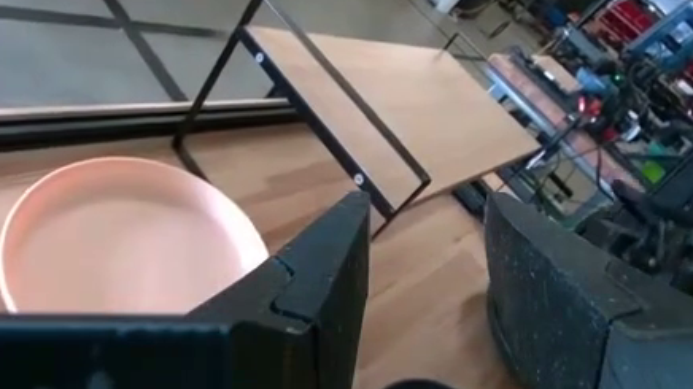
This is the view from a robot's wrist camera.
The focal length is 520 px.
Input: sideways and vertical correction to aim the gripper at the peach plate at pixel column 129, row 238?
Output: I'd say 20.4 cm left and 15.4 cm down.
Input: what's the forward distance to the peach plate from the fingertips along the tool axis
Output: I'd say 23.4 cm.
